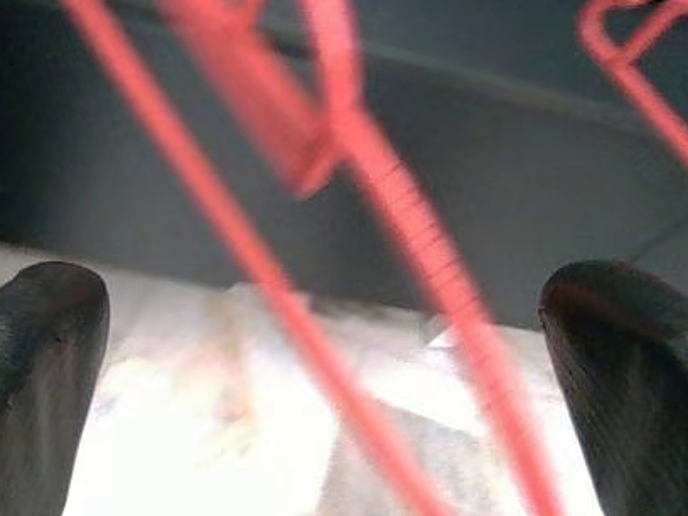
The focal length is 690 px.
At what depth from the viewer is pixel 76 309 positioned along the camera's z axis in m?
0.08

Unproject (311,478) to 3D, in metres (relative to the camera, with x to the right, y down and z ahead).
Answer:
(-0.042, 0.276, 0.866)

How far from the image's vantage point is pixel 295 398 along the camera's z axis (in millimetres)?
909

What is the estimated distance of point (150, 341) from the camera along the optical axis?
875mm

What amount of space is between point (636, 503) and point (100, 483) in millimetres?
798

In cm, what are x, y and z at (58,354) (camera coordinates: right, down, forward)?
(-3.2, 1.1, 7.4)

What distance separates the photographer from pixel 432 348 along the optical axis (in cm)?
101.7

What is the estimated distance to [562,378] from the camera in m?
0.10

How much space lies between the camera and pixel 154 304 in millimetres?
899

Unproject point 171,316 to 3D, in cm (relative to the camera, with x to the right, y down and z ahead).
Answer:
(-23.0, 7.8, 90.0)

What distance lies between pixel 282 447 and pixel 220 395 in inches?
4.06

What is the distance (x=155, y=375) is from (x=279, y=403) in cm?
16.3

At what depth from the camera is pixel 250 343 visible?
92.1cm

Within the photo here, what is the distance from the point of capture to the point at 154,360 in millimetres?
864

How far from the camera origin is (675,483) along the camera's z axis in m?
0.07

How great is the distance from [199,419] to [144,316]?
154 mm
